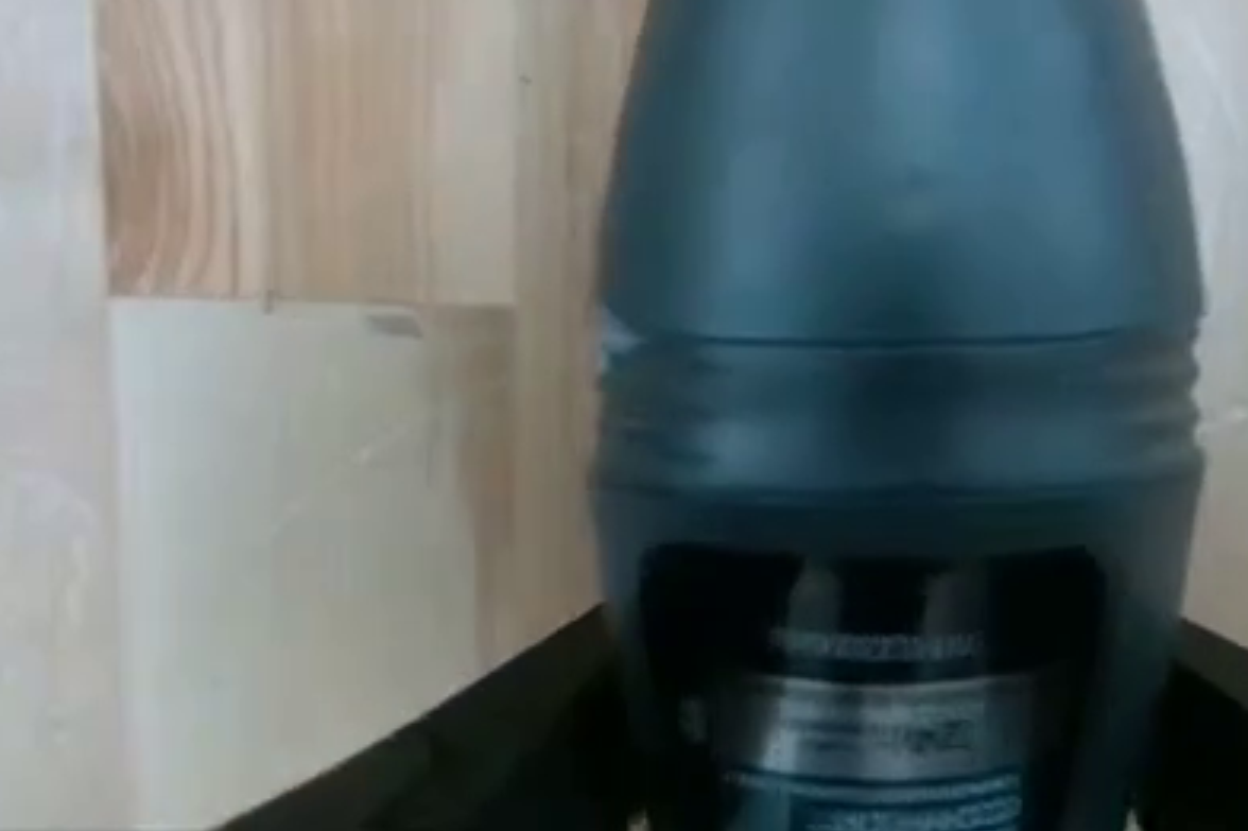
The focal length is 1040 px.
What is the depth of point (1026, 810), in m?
0.073
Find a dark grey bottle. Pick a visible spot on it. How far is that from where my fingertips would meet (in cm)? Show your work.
Where the fingertips would meet: pixel (880, 637), depth ~ 10.9 cm
Dark grey bottle: pixel (896, 453), depth ~ 6.5 cm
Ahead = object depth - fingertip depth = 6.5 - 10.9 = -4.4 cm
Right of the fingertips ~ -0.3 cm
Down from the fingertips ~ -1.9 cm
Total distance = sqrt(ahead**2 + right**2 + down**2) = sqrt((-4.4)**2 + (-0.3)**2 + (-1.9)**2) = 4.8 cm
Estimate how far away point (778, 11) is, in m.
0.063
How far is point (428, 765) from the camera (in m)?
0.069
